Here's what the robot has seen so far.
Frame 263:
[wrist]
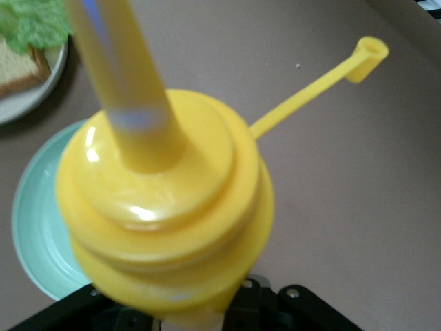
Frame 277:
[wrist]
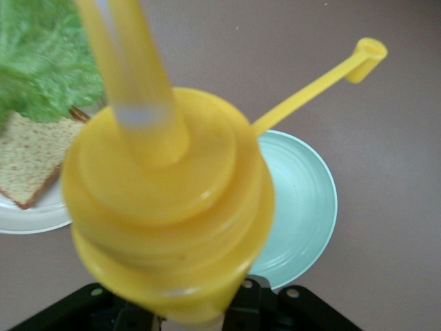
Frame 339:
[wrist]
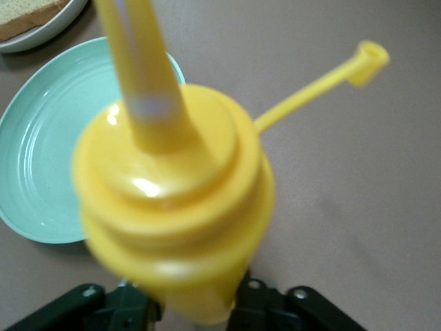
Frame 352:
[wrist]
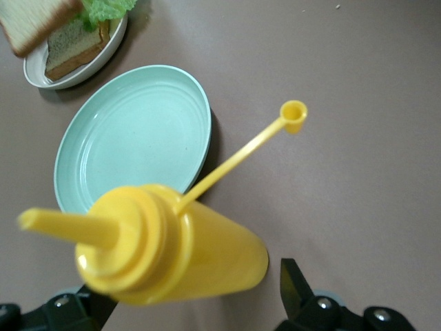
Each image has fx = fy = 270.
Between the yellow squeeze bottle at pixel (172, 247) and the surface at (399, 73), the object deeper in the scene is the surface at (399, 73).
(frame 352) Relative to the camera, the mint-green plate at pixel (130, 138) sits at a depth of 12.2 inches.
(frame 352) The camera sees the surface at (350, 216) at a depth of 8.1 inches.
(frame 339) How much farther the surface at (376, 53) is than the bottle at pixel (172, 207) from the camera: 5.8 inches.
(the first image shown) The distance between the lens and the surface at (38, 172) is 11.8 inches.
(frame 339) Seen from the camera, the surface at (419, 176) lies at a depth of 7.1 inches.
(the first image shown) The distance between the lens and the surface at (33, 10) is 12.4 inches.
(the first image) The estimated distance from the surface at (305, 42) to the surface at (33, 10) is 12.8 inches.
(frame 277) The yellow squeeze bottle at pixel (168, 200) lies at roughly 2.8 inches from the camera.
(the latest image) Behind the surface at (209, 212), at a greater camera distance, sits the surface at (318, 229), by 3.2 inches.
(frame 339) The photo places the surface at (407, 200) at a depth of 6.9 inches.
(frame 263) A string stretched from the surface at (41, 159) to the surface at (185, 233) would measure 11.7 inches.
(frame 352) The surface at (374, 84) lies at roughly 9.4 inches from the camera.
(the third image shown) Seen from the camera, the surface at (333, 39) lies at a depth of 9.1 inches.
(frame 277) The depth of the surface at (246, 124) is 3.7 inches.
